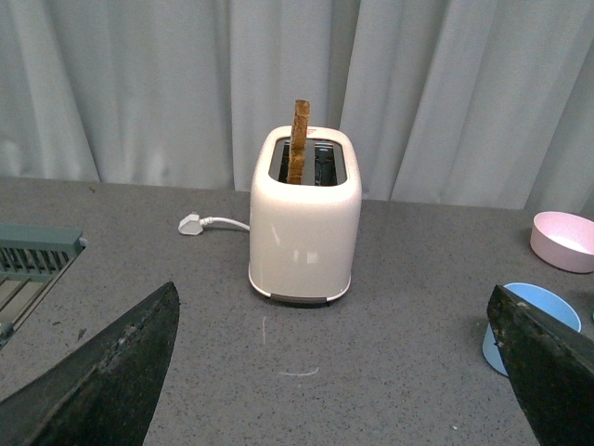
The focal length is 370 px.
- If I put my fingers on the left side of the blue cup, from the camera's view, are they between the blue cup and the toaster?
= yes
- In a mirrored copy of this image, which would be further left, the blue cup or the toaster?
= the blue cup
